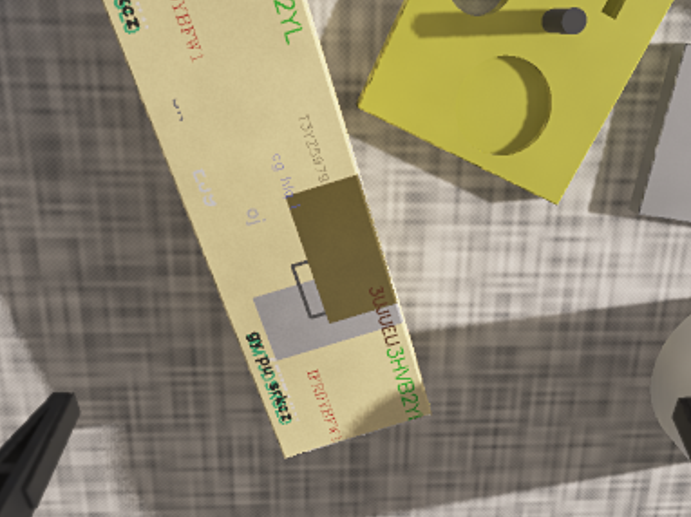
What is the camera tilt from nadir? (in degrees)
18 deg.

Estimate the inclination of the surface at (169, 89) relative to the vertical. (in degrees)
90 deg.

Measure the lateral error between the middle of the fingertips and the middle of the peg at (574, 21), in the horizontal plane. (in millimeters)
92 mm.

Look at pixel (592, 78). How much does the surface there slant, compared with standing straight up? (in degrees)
90 deg.

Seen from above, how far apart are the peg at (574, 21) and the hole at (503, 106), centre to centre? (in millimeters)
31 mm.

